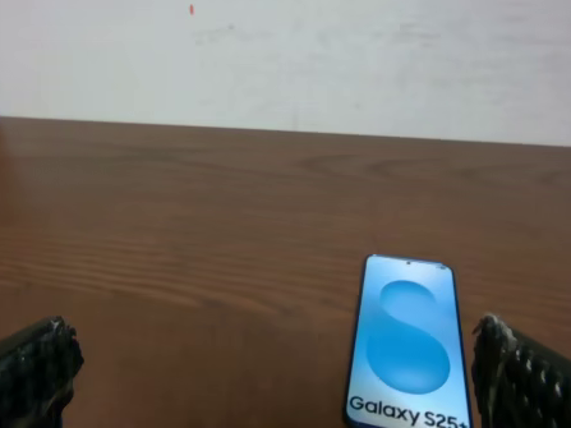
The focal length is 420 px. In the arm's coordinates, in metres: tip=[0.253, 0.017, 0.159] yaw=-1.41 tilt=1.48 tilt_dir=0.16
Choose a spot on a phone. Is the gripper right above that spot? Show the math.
Phone: at (406, 391)
Going straight down, the gripper lands: below the picture
Gap right in the picture ≈ 0.080 m
Gap up in the picture ≈ 0.093 m
Picture right, in the arm's axes = (cos(yaw), sin(yaw)) = (cos(-1.41), sin(-1.41)) = (0.160, -0.987)
Picture up, in the arm's axes = (-sin(yaw), cos(yaw)) = (0.987, 0.160)
Move = gap right × picture right + gap up × picture up = 0.080 × (0.160, -0.987) + 0.093 × (0.987, 0.160) = (0.105, -0.064) m
Goal = tip + move = (0.253, 0.017) + (0.105, -0.064) = (0.358, -0.047) m
Length of the move = √(0.105² + (-0.064)²) = 0.123 m
Lined up (within 0.02 m)? 0.123 ≥ 0.02, so no
